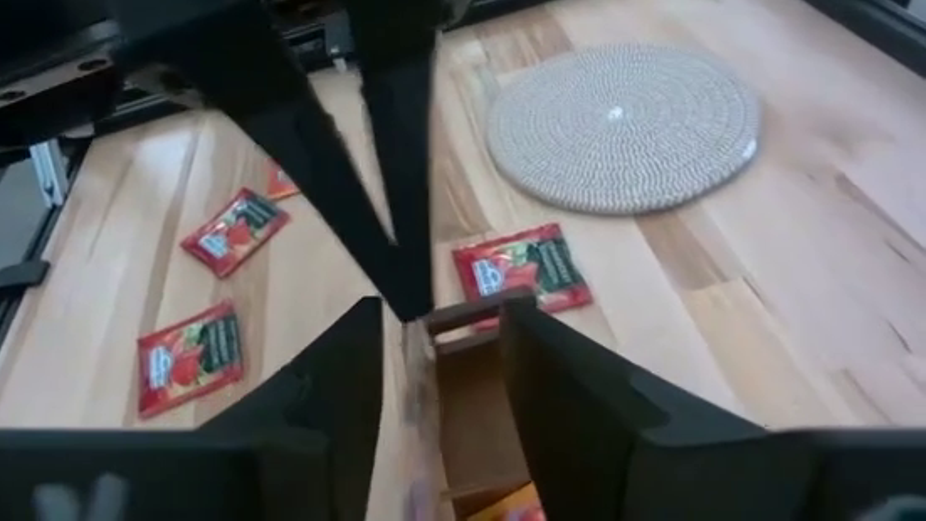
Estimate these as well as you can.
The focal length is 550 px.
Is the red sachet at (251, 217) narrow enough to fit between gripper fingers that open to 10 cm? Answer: Yep
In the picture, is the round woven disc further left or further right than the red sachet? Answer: Right
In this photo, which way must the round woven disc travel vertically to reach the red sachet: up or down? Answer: Down
